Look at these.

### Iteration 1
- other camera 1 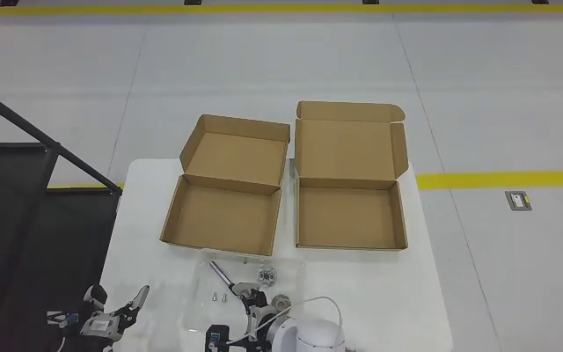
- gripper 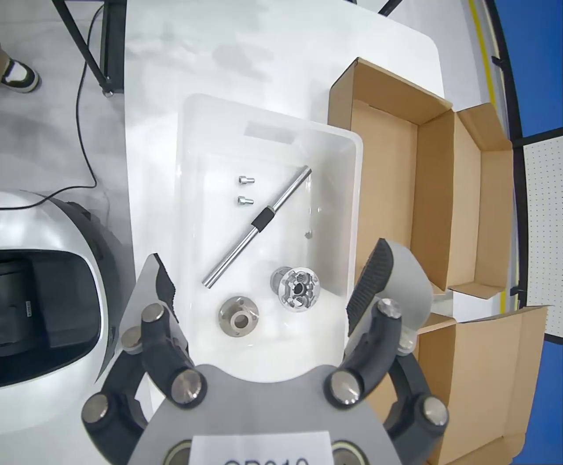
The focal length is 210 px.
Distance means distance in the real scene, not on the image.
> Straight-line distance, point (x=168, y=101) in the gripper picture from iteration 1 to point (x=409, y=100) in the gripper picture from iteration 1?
About 37.8 cm.
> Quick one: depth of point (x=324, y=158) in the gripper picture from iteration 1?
About 29.3 cm.

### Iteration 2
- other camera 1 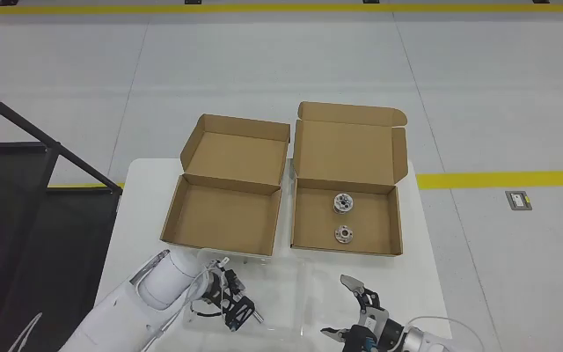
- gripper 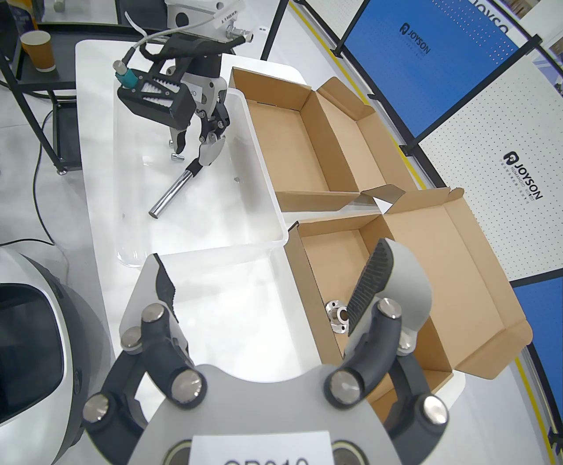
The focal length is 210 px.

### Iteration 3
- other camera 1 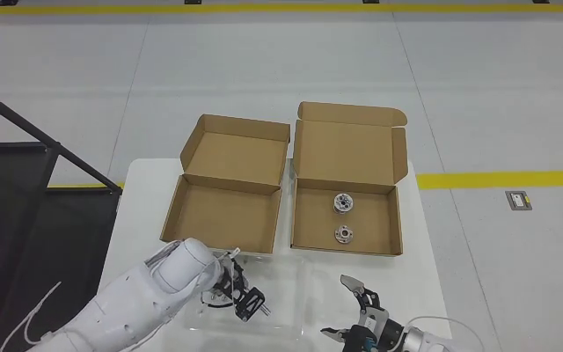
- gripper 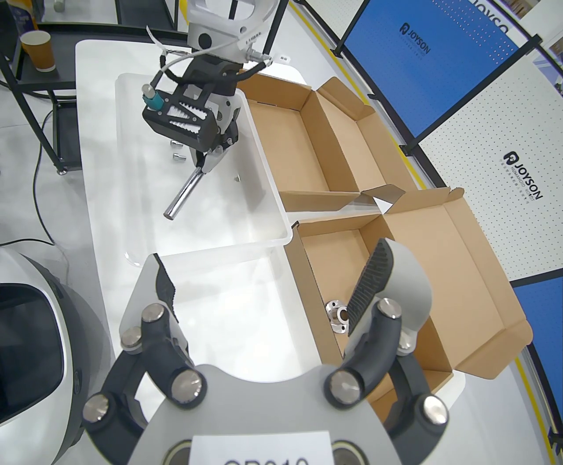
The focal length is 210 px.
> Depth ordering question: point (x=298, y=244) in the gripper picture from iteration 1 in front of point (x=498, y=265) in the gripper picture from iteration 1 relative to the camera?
Yes.
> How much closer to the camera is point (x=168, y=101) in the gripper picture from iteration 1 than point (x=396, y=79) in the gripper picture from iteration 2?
176.1 cm.
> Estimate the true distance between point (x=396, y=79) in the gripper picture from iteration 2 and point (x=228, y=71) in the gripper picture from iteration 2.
About 230.8 cm.
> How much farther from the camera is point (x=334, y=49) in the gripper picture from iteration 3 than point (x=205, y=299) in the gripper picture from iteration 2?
224.2 cm.
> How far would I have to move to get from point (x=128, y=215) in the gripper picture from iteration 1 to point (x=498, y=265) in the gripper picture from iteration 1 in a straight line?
About 113.5 cm.
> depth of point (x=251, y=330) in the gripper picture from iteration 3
About 32.0 cm.
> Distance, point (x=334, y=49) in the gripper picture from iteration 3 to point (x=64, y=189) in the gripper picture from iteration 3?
About 316.8 cm.
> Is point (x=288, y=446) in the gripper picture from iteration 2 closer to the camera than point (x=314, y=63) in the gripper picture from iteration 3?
Yes.
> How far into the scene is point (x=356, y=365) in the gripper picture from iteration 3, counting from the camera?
About 6.2 cm.
